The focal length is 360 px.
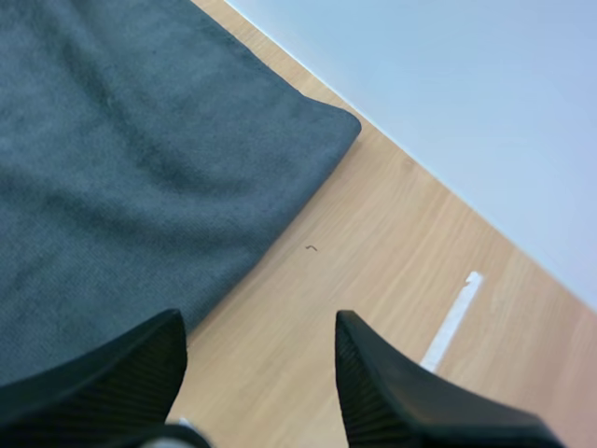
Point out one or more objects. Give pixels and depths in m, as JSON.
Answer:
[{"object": "towel", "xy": [122, 168], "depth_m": 0.270}]

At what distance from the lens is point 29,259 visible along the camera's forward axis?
0.752 ft

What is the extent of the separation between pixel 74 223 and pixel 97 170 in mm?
44

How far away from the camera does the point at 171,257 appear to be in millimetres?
256

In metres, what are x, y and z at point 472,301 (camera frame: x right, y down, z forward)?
(0.153, 0.066, 0.323)

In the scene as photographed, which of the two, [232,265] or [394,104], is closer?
[232,265]

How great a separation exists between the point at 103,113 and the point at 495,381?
0.387 m

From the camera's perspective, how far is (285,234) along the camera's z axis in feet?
0.970

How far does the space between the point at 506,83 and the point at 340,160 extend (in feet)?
0.454

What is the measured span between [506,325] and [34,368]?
35.9 cm

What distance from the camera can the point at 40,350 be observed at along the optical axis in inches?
8.39

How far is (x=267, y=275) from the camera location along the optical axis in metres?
0.278

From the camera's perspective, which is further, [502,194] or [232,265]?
[502,194]

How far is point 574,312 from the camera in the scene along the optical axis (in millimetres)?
350

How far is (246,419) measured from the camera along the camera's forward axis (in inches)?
9.29

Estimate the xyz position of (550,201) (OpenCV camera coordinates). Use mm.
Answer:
(203, -22, 293)

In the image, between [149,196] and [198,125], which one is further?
[198,125]

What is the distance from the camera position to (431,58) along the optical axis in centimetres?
28.2
